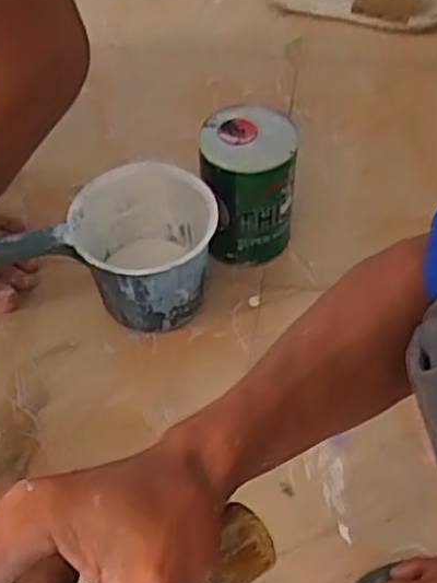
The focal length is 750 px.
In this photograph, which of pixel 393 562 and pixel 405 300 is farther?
pixel 393 562

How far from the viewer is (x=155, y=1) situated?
118.4cm

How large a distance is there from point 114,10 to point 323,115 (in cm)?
37.6

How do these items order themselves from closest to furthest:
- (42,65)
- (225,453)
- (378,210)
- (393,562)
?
(225,453)
(42,65)
(393,562)
(378,210)

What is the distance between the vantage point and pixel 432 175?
0.98 meters

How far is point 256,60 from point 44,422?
2.091 ft

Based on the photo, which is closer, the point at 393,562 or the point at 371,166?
the point at 393,562

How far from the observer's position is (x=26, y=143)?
538 mm

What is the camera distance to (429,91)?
1.03 metres

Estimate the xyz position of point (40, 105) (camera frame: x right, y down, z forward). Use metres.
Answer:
(-0.122, -0.126, 0.529)

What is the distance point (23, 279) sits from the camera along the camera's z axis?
2.696 ft

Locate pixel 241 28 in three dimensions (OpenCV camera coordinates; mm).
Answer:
(33, -378, 1151)

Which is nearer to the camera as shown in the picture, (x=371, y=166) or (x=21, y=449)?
(x=21, y=449)

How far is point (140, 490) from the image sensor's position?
0.28m

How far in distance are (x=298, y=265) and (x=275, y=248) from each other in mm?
33

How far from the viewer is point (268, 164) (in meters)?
0.76

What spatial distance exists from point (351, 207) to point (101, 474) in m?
0.69

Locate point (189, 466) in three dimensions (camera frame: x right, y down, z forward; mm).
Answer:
(-12, 73, 306)

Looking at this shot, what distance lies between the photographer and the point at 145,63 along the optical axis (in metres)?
1.10

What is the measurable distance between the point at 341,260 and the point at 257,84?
0.33 m

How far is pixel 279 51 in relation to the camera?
3.677 ft

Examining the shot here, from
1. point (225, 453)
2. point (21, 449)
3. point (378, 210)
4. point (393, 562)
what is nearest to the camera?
point (225, 453)

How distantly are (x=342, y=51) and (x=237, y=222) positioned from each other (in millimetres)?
427
